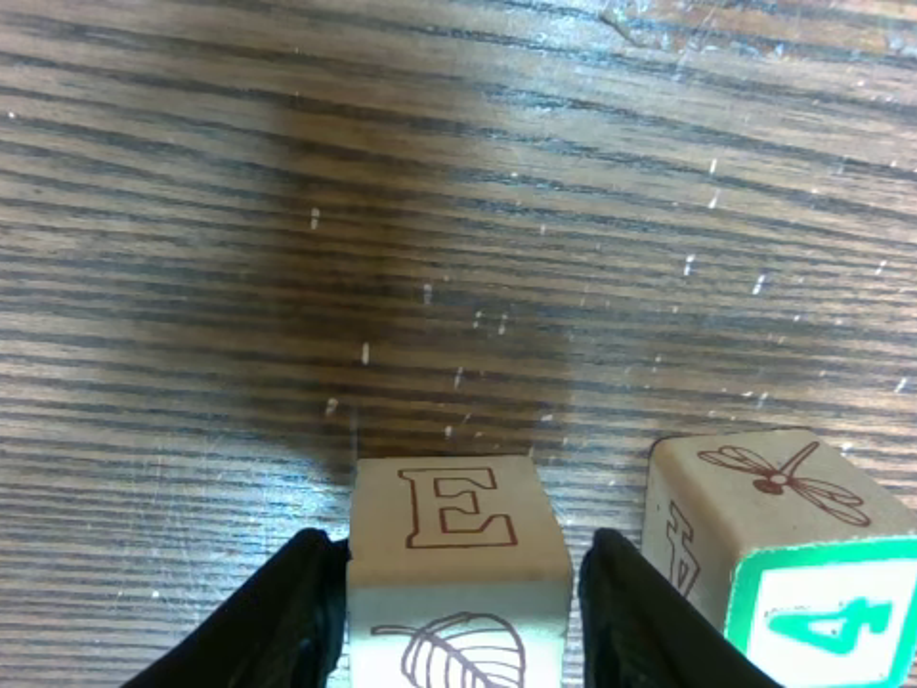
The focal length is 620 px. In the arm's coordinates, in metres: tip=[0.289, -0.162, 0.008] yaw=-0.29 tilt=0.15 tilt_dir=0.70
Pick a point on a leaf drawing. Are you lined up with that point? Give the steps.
Leaf drawing: pixel (465, 652)
Where the gripper would land: (439, 565)
Gap right in the picture ≈ 0.002 m
Gap up in the picture ≈ -0.001 m
Picture right, in the arm's axes = (cos(yaw), sin(yaw)) = (cos(-0.29), sin(-0.29)) = (0.958, -0.286)
Picture up, in the arm's axes = (-sin(yaw), cos(yaw)) = (0.286, 0.958)
Move = gap right × picture right + gap up × picture up = 0.002 × (0.958, -0.286) + (-0.001) × (0.286, 0.958) = (0.002, -0.002) m
New position = tip + move = (0.289, -0.162) + (0.002, -0.002) = (0.291, -0.164) m
Length of the move = √(0.002² + (-0.002)²) = 0.003 m
Lined up (within 0.02 m)? 0.003 < 0.02, so yes
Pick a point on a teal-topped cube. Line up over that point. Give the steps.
Teal-topped cube: pixel (791, 547)
Where the gripper would land: (439, 565)
Gap right in the picture ≈ 0.047 m
Gap up in the picture ≈ 0.011 m
Picture right, in the arm's axes = (cos(yaw), sin(yaw)) = (cos(-0.29), sin(-0.29)) = (0.958, -0.286)
Picture up, in the arm's axes = (-sin(yaw), cos(yaw)) = (0.286, 0.958)
Move = gap right × picture right + gap up × picture up = 0.047 × (0.958, -0.286) + 0.011 × (0.286, 0.958) = (0.048, -0.003) m
New position = tip + move = (0.289, -0.162) + (0.048, -0.003) = (0.337, -0.165) m
Length of the move = √(0.048² + (-0.003)²) = 0.048 m
Lined up before the move (within 0.02 m)? 0.048 ≥ 0.02, so no
